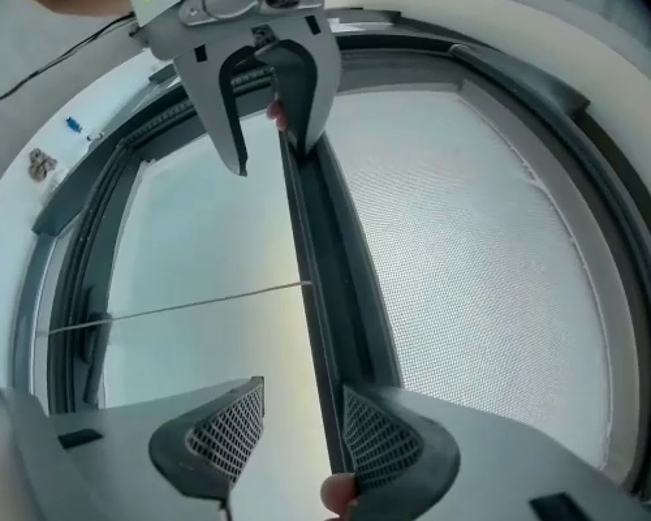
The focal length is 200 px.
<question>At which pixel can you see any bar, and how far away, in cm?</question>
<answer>(326, 300), 12 centimetres</answer>
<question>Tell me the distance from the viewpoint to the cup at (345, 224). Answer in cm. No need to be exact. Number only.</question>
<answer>no cup visible</answer>
